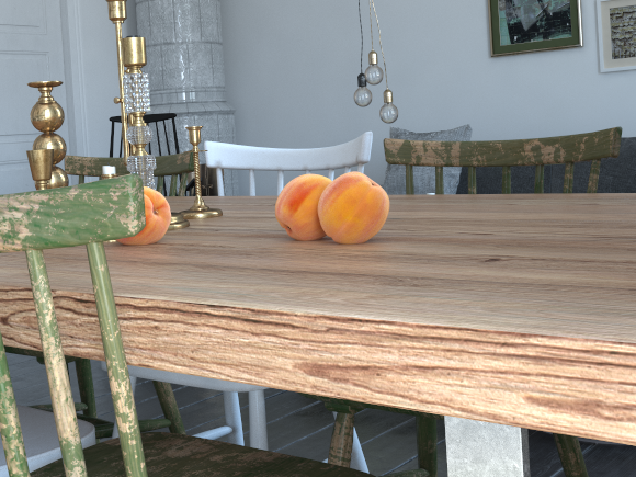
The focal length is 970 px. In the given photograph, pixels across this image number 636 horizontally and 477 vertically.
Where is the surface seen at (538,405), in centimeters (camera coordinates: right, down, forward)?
(14, 10, 63)

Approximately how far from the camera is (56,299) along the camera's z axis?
909 millimetres

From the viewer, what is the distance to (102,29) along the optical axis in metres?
6.66

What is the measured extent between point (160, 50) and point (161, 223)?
18.0ft

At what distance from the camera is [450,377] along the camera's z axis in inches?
26.1

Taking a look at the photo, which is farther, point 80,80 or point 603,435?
point 80,80

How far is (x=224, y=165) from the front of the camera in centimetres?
218

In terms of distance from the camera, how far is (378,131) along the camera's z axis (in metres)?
6.29

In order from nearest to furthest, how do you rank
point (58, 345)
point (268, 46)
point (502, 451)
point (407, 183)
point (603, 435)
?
point (603, 435) → point (58, 345) → point (502, 451) → point (407, 183) → point (268, 46)

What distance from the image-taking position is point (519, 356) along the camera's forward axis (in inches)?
24.8

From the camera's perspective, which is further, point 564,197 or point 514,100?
point 514,100

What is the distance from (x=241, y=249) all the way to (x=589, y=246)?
1.32ft

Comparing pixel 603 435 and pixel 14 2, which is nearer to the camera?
pixel 603 435

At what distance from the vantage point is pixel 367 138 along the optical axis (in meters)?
1.93

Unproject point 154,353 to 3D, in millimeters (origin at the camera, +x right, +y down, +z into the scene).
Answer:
(-141, 99, 836)

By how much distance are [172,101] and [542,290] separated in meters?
5.97

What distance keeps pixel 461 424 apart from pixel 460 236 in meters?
0.30

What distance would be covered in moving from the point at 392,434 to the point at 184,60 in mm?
4332

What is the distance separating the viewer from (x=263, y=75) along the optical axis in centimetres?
680

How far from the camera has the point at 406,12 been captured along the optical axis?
6050 millimetres

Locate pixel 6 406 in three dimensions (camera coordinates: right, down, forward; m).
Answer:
(-0.28, 0.15, 0.87)

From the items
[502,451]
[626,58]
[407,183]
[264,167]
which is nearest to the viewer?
[502,451]

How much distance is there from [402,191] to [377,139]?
1.00 meters
